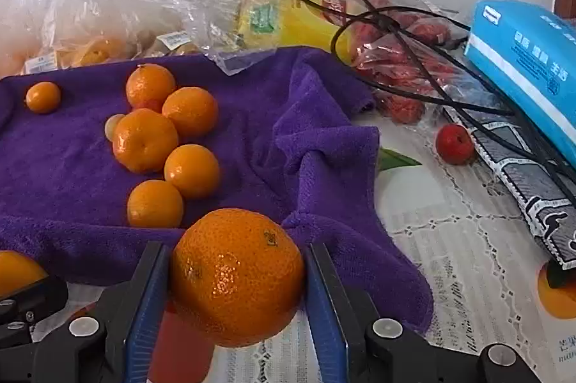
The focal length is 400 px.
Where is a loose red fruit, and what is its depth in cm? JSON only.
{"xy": [456, 143], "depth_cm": 22.9}
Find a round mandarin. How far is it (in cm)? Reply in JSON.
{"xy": [238, 277], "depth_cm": 10.0}
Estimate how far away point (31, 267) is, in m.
0.184
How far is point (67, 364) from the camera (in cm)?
6.3
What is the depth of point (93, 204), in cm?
24.8
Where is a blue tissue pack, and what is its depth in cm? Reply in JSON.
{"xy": [561, 86], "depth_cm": 18.8}
